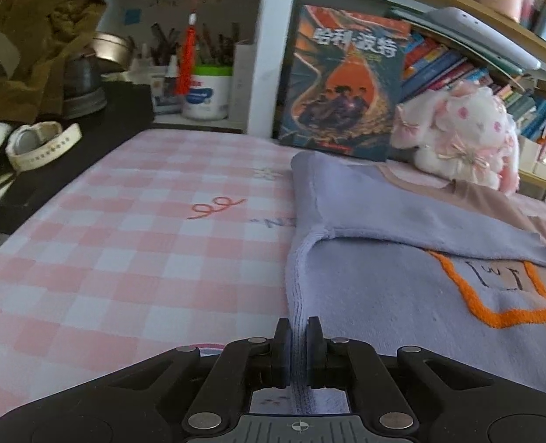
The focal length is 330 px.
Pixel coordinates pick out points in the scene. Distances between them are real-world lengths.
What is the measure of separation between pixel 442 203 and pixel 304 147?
8.71 inches

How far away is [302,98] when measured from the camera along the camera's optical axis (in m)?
0.459

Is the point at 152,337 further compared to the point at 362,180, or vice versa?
the point at 362,180

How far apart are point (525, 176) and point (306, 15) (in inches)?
20.97

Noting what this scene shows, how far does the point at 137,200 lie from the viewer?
28.6 centimetres

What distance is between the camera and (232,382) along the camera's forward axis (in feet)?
0.234

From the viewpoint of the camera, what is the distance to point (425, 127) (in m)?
0.460

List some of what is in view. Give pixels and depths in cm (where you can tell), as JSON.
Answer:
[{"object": "brown garment", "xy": [16, 37]}, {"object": "white watch", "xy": [43, 146], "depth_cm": 27.2}]

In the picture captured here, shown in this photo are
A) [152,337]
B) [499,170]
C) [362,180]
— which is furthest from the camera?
[499,170]

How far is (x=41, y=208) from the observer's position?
0.253 m

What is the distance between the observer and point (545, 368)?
0.445 ft

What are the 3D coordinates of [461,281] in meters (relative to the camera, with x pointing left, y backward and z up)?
(-0.146, -0.221, -0.045)

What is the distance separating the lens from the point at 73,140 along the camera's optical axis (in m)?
0.302

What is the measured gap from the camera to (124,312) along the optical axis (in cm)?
17.2

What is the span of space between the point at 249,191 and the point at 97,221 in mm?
152

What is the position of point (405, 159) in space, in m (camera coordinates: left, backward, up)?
(-0.213, -0.493, 0.103)

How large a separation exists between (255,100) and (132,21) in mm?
496

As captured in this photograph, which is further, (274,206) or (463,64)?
(463,64)
